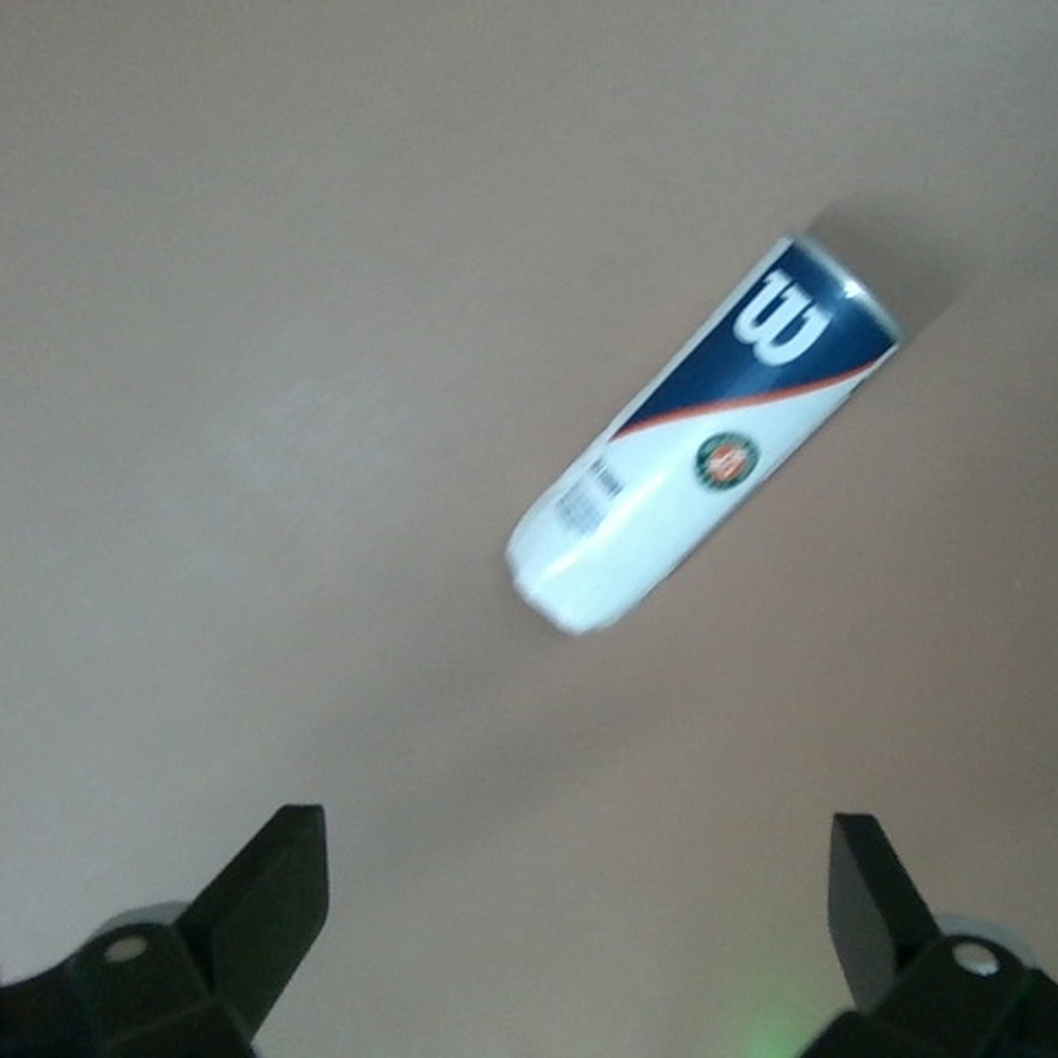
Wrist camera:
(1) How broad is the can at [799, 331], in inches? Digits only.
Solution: 2.7
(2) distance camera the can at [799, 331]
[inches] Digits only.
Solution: 14.3
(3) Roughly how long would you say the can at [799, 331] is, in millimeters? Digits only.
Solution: 211
